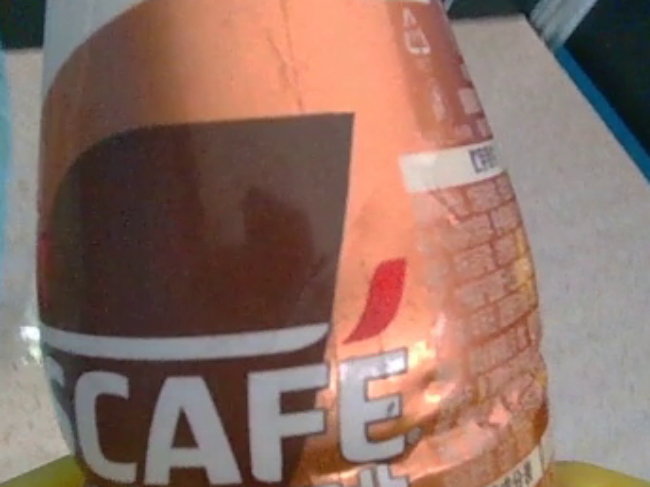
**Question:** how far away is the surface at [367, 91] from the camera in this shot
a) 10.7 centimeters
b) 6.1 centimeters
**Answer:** b)

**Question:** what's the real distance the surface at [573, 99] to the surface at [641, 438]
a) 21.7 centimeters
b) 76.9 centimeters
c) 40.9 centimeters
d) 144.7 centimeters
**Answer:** c)

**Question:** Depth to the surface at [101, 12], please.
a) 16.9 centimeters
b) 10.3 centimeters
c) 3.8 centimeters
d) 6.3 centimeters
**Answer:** d)

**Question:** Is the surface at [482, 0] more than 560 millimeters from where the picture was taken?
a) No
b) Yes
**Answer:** b)

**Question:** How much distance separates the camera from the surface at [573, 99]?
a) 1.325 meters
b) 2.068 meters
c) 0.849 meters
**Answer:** c)

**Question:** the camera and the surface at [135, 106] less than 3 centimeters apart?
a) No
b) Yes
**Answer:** a)

